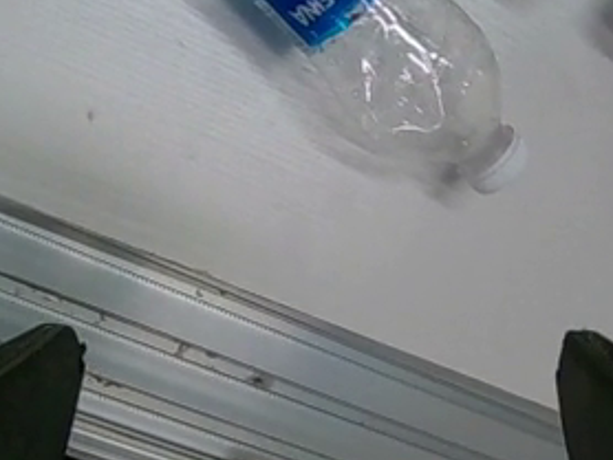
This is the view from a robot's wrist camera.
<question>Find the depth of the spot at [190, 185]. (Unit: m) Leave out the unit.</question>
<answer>0.389</answer>
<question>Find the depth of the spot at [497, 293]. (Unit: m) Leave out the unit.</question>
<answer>0.437</answer>
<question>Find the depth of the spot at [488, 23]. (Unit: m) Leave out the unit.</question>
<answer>0.415</answer>
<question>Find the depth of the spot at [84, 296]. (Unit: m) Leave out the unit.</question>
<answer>0.388</answer>
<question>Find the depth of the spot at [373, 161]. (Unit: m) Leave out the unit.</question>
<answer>0.410</answer>
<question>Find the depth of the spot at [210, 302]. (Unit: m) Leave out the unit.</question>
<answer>0.401</answer>
